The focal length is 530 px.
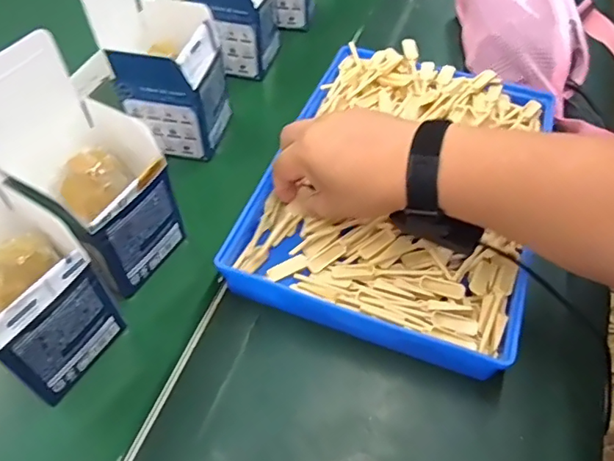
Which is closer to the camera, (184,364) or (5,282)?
(5,282)

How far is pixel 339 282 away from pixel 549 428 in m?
0.18

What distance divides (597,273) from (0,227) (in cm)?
41.3

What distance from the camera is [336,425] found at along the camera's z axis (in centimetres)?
38.0

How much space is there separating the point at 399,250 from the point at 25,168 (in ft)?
0.99

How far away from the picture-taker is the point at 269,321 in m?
0.43

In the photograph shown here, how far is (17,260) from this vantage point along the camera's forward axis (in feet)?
1.16

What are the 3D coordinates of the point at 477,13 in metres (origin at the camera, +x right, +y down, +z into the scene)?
(0.212, -0.271, 0.658)

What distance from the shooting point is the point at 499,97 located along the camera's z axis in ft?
1.78

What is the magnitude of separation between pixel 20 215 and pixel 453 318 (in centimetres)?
33.3

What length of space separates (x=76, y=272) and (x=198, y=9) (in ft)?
0.93

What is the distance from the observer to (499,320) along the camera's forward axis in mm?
401

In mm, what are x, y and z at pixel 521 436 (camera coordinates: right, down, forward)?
(151, 146, 373)

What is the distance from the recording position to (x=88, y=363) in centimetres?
40.3

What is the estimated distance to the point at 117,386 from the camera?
41.8cm

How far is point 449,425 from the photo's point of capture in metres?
0.38

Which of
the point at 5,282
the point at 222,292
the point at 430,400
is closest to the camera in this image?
the point at 5,282

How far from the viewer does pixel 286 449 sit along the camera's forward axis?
0.37 m

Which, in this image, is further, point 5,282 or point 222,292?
point 222,292

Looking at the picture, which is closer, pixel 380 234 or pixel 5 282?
pixel 5 282

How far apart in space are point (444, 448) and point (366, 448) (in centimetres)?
5.5

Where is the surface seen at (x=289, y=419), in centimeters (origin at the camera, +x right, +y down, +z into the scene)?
(-1.3, 13.6, 38.0)

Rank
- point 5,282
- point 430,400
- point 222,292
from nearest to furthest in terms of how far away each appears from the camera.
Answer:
point 5,282, point 430,400, point 222,292
